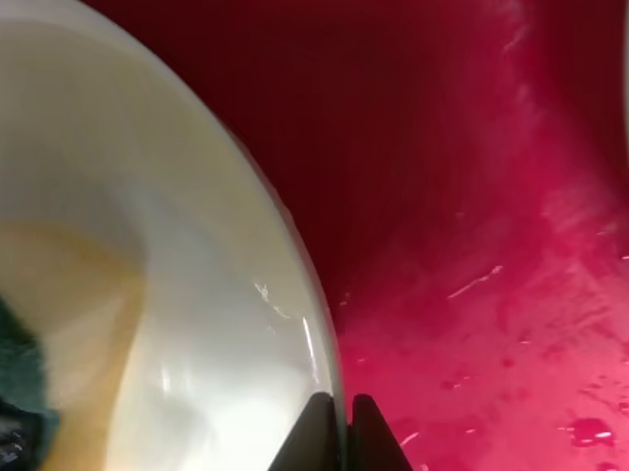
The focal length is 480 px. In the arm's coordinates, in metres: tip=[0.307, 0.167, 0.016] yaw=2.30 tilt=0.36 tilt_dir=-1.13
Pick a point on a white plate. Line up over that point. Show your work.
White plate: pixel (39, 124)
Spot straight below the gripper: (371, 359)
Error right in the picture: about -0.085 m
Error up in the picture: about 0.052 m
Picture right, in the arm's axes = (cos(yaw), sin(yaw)) = (cos(2.30), sin(2.30)) = (-0.666, 0.746)
Picture up, in the arm's axes = (-sin(yaw), cos(yaw)) = (-0.746, -0.666)
Move = error right * picture right + error up * picture up = -0.085 * (-0.666, 0.746) + 0.052 * (-0.746, -0.666) = (0.018, -0.098) m
Goal = tip + move = (0.307, 0.167) + (0.018, -0.098) = (0.325, 0.069) m
Length of the move = sqrt(0.018^2 + (-0.098)^2) = 0.100 m
Lined up before moving (within 0.02 m)? 0.100 >= 0.02, so no
